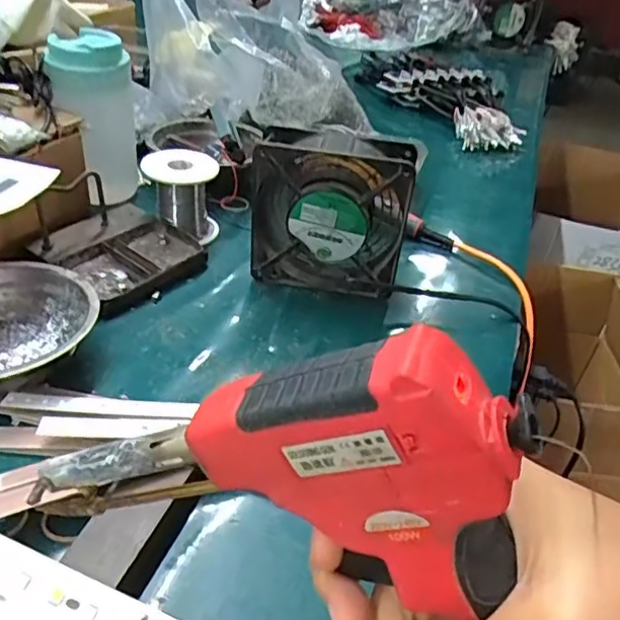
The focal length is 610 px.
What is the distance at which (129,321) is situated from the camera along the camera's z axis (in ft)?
1.532

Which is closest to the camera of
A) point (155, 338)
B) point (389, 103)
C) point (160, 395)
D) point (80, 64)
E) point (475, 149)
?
point (160, 395)

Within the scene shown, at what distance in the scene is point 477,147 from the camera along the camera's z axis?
0.827m

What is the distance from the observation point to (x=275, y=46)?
0.791 meters

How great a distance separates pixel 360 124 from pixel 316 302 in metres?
0.370

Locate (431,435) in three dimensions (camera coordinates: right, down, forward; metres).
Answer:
(0.030, 0.031, 0.150)

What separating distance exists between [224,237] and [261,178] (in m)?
0.128

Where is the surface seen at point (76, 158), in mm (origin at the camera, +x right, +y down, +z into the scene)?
(-204, -132, 545)

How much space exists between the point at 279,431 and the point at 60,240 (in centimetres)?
40.0

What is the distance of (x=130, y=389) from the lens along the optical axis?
404mm

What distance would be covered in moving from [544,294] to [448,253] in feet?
1.930

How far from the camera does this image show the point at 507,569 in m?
0.174

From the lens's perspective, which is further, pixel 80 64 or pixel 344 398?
pixel 80 64

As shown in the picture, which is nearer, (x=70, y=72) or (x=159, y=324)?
(x=159, y=324)

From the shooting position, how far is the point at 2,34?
27.35 inches

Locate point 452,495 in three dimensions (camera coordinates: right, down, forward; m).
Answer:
(0.037, 0.049, 0.159)

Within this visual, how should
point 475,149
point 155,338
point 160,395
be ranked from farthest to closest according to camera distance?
1. point 475,149
2. point 155,338
3. point 160,395

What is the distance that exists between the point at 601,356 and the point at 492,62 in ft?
2.177

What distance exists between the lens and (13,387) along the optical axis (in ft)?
1.243

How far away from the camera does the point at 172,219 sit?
55.7cm

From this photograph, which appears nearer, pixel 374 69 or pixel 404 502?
pixel 404 502

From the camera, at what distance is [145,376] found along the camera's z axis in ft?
1.366

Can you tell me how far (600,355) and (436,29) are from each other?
2.370ft
